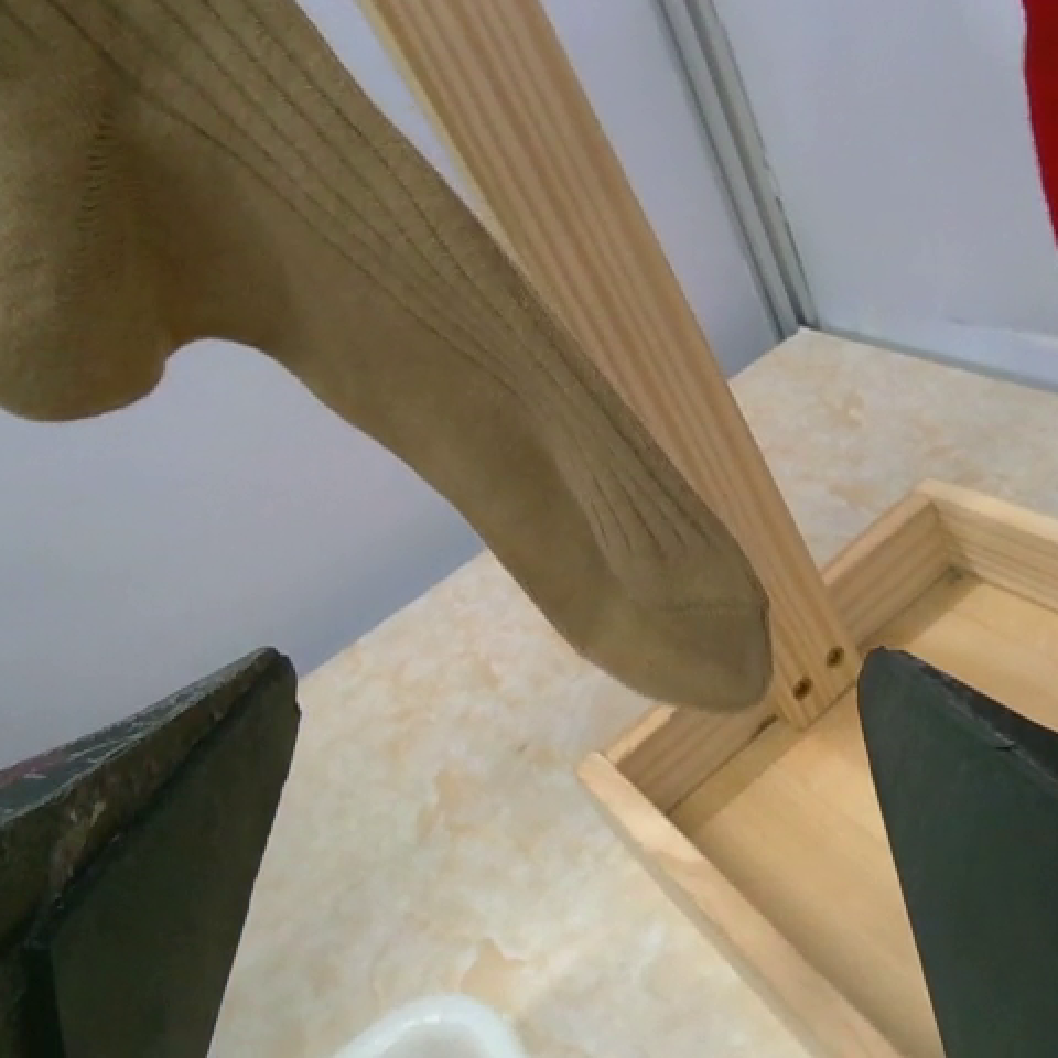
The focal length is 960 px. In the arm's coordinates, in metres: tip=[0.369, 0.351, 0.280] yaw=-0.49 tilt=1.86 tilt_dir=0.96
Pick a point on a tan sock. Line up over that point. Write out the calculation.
Tan sock: at (117, 177)
Spot straight below the gripper: below the picture
Error right in the picture ≈ -0.040 m
Error up in the picture ≈ 0.035 m
Picture right, in the arm's axes = (cos(yaw), sin(yaw)) = (cos(-0.49), sin(-0.49)) = (0.882, -0.471)
Picture up, in the arm's axes = (-sin(yaw), cos(yaw)) = (0.471, 0.882)
Move = error right · picture right + error up · picture up = -0.040 · (0.882, -0.471) + 0.035 · (0.471, 0.882) = (-0.019, 0.050) m
New position = tip + move = (0.369, 0.351) + (-0.019, 0.050) = (0.350, 0.401) m
Length of the move = √((-0.019)² + 0.050²) = 0.053 m
Lined up before moving (within 0.02 m)? 0.053 ≥ 0.02, so no
